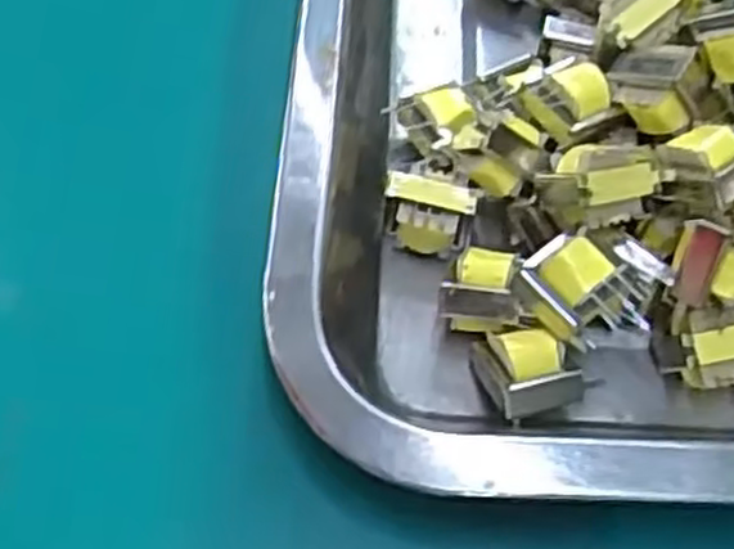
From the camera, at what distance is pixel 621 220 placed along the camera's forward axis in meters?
0.211

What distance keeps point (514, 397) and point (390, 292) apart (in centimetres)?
4.4

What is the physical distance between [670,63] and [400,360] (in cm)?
8.6

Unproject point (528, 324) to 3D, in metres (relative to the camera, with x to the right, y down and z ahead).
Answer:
(0.033, 0.010, 0.207)

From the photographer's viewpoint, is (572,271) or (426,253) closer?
(572,271)

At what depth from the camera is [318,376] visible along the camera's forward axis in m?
0.194

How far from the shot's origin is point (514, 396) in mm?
197

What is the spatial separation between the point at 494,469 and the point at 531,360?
0.087 feet

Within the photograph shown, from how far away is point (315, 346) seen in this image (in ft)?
0.641

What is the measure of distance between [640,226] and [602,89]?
0.108 feet

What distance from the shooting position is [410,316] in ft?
0.736

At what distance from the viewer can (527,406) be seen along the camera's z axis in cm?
19.8

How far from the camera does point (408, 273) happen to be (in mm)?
232

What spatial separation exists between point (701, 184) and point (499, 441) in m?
0.067

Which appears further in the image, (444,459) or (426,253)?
(426,253)

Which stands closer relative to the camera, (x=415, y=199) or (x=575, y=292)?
(x=575, y=292)

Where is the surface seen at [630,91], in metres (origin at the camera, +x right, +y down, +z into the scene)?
(0.059, -0.041, 0.225)

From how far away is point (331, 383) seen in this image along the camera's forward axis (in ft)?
0.634

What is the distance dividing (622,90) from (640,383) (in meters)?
0.065

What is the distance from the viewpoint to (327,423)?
0.193 m

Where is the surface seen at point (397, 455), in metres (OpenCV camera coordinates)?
(0.006, 0.034, 0.188)
